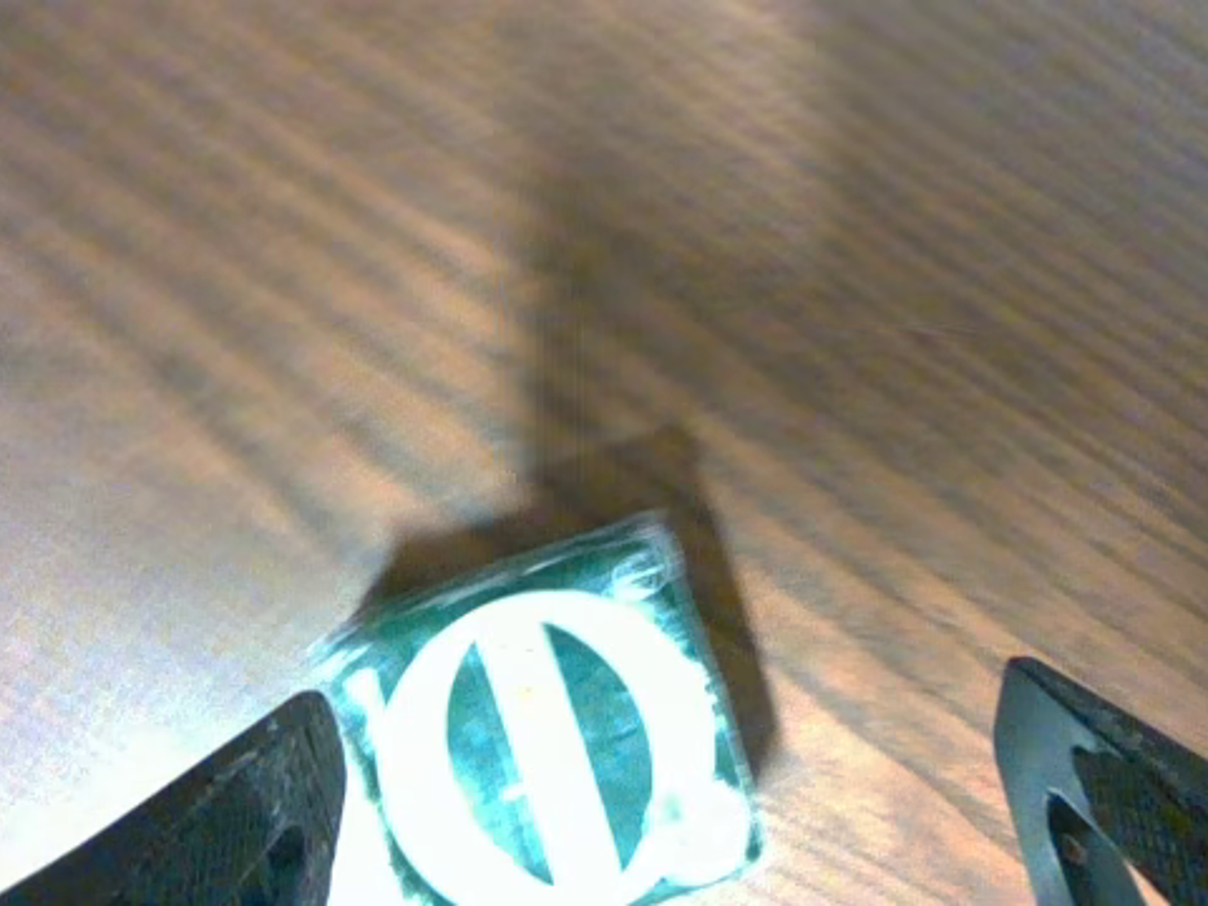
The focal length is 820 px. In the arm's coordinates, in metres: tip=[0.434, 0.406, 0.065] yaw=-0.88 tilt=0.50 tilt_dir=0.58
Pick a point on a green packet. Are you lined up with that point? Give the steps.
Green packet: pixel (529, 695)
Where the gripper would land: (632, 676)
Error right in the image ≈ -0.017 m
Error up in the image ≈ -0.003 m
Image right, in the arm's axes = (cos(yaw), sin(yaw)) = (cos(-0.88), sin(-0.88)) = (0.637, -0.771)
Image up, in the arm's axes = (-sin(yaw), cos(yaw)) = (0.771, 0.637)
Move = error right × image right + error up × image up = -0.017 × (0.637, -0.771) + (-0.003) × (0.771, 0.637) = (-0.013, 0.011) m
Goal = tip + move = (0.434, 0.406) + (-0.013, 0.011) = (0.421, 0.417) m
Distance to move = √((-0.013)² + 0.011²) = 0.017 m
Lined up (within 0.02 m)? 0.017 < 0.02, so yes
